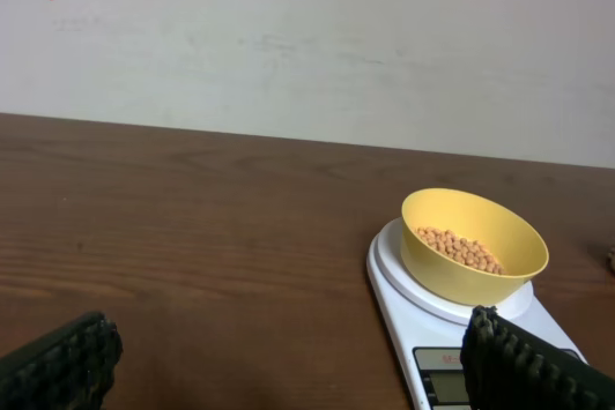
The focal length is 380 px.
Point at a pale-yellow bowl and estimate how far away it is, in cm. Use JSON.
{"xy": [451, 209], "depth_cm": 36.5}
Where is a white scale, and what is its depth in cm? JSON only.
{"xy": [425, 319], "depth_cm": 29.7}
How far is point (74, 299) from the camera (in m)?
0.29
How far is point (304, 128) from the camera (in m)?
0.62
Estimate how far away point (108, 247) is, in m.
0.34
